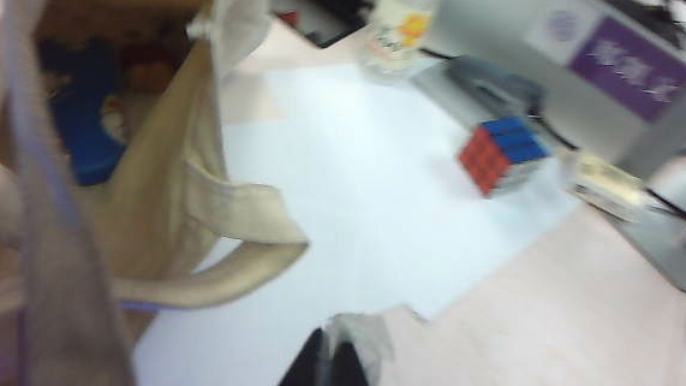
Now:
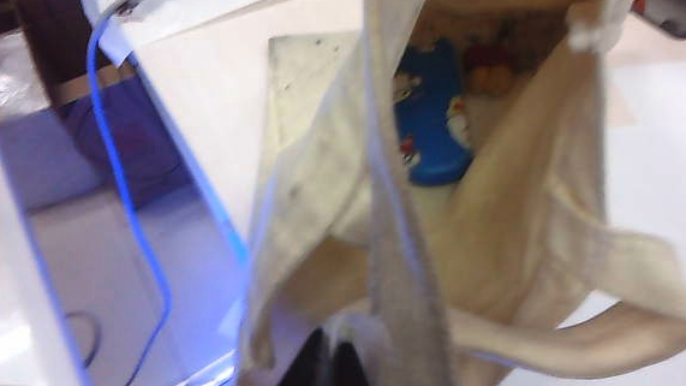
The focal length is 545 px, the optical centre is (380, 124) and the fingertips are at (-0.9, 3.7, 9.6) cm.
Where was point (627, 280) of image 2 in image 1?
[244, 222]
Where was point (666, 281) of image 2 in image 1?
[272, 217]
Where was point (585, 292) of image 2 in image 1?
[215, 240]
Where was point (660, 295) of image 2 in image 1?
[268, 228]
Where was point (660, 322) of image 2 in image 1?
[272, 251]
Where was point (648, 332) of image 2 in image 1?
[264, 260]
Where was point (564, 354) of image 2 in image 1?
[197, 291]
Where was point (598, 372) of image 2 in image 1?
[226, 298]
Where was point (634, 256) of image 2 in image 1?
[249, 202]
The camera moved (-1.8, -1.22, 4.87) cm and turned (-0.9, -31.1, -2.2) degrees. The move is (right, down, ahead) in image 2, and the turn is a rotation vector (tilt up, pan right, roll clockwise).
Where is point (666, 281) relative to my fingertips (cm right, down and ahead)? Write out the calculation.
Same point in image 1: (272, 217)
Lens distortion: small
Corrected for the turn = (272, 217) rotated by (0.9, 31.1, 2.2) degrees = (573, 213)
Parallax in x = 573 - 666 = -93 px
Pixels from centre = 573 - 380 = 193 px
Depth = (focal length × move right - pixels from centre × move ahead) / parallax = (545 × (-1.8) - 193 × 4.87) / (-93) = (-981 - 939.91) / (-93) = -1920.91 / (-93) = 20.7 cm
Right of the camera = (x - centre x) × depth / focal length = (666 - 380) × 20.7 / 545 = 10.9 cm
Down from the camera = (y - centre y) × depth / focal length = (281 - 124) × 20.7 / 545 = 6.0 cm
Offset = (right, down, depth) - fingertips = (10.9, 6.0, 20.7) - (-0.9, 3.7, 9.6) = (11.8, 2.3, 11.1) cm
Between the fingers? no
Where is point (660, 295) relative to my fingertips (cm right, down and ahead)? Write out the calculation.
Same point in image 1: (268, 228)
Lens distortion: small
Corrected for the turn = (268, 228) rotated by (0.9, 31.1, 2.2) degrees = (569, 224)
Parallax in x = 569 - 660 = -91 px
Pixels from centre = 569 - 380 = 189 px
Depth = (focal length × move right - pixels from centre × move ahead) / parallax = (545 × (-1.8) - 189 × 4.87) / (-91) = (-981 - 920.43) / (-91) = -1901.43 / (-91) = 20.9 cm
Right of the camera = (x - centre x) × depth / focal length = (660 - 380) × 20.9 / 545 = 10.7 cm
Down from the camera = (y - centre y) × depth / focal length = (295 - 124) × 20.9 / 545 = 6.6 cm
Offset = (right, down, depth) - fingertips = (10.7, 6.6, 20.9) - (-0.9, 3.7, 9.6) = (11.6, 2.9, 11.3) cm
Between the fingers? no
